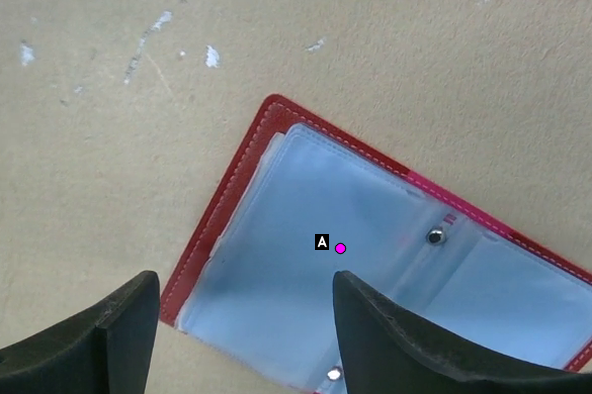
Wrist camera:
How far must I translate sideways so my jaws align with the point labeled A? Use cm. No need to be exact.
right 4
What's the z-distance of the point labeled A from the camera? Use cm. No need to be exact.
17
